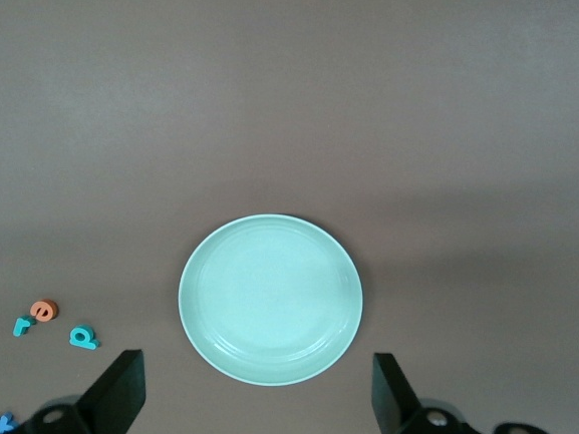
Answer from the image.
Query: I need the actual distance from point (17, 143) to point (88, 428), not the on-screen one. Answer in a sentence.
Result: The distance separating point (17, 143) and point (88, 428) is roughly 41.3 centimeters.
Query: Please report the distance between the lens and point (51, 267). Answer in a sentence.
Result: Looking through the camera, point (51, 267) is about 44.3 centimeters away.
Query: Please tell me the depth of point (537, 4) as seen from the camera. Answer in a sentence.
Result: Along the camera's viewing axis, point (537, 4) is 37.7 centimeters out.
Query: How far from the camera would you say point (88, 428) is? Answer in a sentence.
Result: The picture puts point (88, 428) at a depth of 10.9 centimeters.
